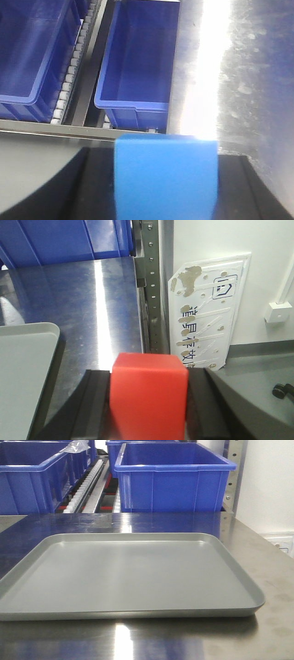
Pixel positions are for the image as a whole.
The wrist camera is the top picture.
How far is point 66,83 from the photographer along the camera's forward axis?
3.252ft

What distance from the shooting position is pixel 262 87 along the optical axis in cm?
30.8

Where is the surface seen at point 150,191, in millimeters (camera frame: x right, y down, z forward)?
(1, 26, 96)

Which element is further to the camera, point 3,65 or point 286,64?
point 3,65

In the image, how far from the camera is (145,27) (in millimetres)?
1058

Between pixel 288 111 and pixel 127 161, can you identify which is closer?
pixel 127 161

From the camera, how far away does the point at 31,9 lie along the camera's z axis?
3.494 feet

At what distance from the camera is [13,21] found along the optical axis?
3.567 feet

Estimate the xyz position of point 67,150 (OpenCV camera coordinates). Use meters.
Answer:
(-0.270, 0.138, 1.061)

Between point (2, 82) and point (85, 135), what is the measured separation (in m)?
0.311

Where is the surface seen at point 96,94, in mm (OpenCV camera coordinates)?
(-127, -41, 783)

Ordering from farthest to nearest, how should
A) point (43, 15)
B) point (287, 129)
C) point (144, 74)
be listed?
point (43, 15), point (144, 74), point (287, 129)

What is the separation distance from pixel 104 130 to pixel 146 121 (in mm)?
135

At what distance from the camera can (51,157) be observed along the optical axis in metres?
1.047

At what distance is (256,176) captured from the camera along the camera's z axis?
3.88 inches

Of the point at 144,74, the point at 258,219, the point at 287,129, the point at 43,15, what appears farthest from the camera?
the point at 43,15

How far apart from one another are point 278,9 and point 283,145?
0.660 ft

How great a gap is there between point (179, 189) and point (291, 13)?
361 mm

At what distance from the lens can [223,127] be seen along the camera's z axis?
0.281 meters

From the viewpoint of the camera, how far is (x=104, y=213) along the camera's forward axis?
3.38 inches

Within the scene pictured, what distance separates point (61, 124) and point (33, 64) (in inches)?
9.35

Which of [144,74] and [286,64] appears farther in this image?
[144,74]
